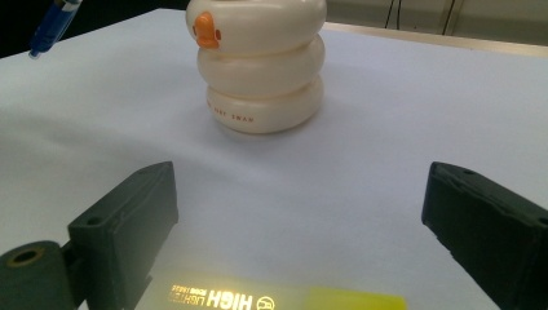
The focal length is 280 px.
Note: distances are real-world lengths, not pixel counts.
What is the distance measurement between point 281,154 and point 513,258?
15.8 cm

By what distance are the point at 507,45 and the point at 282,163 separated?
0.385 m

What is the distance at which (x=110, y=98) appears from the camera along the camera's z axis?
0.992ft

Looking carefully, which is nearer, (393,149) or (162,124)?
(393,149)

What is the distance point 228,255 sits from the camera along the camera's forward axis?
0.151m

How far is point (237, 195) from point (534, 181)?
0.186 metres

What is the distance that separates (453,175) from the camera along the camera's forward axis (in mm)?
79

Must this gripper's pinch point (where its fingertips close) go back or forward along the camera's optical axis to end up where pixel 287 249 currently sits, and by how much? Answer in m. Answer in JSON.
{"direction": "forward", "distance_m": 0.038}

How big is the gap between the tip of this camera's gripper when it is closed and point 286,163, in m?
0.091

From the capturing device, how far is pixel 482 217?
0.068 meters

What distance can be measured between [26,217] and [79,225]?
17.4 cm

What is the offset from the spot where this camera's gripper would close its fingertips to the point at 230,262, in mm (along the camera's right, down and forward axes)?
(-31, 50, 35)

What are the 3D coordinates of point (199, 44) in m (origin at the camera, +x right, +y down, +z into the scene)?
(-0.049, -0.073, 0.186)

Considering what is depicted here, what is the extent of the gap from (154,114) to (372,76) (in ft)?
0.735

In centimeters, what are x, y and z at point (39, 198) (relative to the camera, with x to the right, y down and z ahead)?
(-16.4, 3.1, 19.5)

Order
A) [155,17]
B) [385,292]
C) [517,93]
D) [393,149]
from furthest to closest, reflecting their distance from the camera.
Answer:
[155,17], [517,93], [393,149], [385,292]

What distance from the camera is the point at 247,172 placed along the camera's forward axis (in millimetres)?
198

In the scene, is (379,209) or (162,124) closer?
(379,209)

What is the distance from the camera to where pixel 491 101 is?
0.242m

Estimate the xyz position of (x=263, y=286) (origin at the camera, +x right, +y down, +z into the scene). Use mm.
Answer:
(-5, 64, 136)

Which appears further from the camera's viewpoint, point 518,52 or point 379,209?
point 518,52

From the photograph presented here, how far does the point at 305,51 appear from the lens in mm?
197

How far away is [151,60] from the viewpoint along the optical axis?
0.379 metres

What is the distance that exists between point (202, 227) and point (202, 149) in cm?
7.6

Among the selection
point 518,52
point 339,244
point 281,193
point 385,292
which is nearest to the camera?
point 385,292

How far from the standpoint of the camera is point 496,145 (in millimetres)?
200

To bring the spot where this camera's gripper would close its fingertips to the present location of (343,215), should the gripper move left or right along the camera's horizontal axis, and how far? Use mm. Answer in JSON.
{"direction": "right", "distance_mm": 32}
